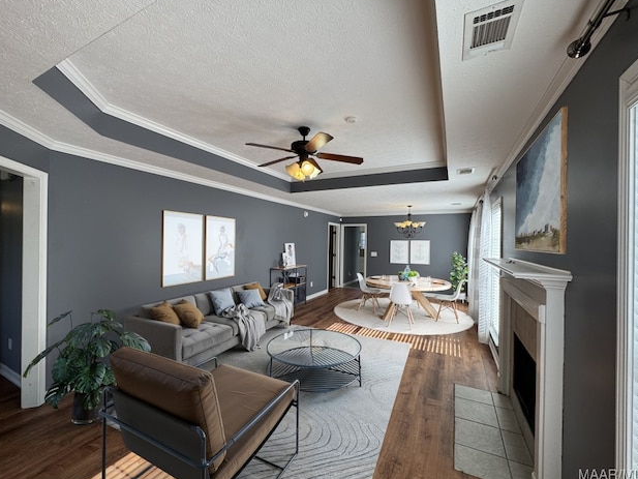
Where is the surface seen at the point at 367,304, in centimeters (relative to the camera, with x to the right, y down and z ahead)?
(120, 160, 648)

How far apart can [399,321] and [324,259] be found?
128 inches

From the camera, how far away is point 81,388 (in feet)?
6.62

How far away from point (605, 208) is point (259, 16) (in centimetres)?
183

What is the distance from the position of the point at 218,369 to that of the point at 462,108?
2737 millimetres

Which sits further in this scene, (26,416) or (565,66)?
(26,416)

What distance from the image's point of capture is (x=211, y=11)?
53.3 inches

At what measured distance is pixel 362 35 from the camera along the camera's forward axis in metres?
1.52

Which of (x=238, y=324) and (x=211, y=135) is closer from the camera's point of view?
(x=211, y=135)

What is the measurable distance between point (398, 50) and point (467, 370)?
11.3ft

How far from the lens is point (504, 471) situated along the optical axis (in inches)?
70.5

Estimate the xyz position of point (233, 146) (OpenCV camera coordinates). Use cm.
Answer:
(-107, -116, 332)

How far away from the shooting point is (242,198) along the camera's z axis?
4885 mm

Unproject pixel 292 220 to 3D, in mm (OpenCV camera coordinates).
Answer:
(-640, -445, 6360)

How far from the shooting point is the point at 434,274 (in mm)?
7432

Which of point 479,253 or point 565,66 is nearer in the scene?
point 565,66

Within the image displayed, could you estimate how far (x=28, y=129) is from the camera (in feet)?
7.24

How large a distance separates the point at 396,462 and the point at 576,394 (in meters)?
1.22

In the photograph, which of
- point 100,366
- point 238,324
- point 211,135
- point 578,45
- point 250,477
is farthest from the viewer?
point 238,324

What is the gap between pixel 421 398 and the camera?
2613 mm

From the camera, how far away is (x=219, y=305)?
12.6 ft

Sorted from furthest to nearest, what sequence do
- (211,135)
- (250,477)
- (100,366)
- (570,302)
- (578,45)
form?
(211,135), (100,366), (250,477), (570,302), (578,45)

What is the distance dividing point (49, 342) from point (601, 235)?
4.07 m
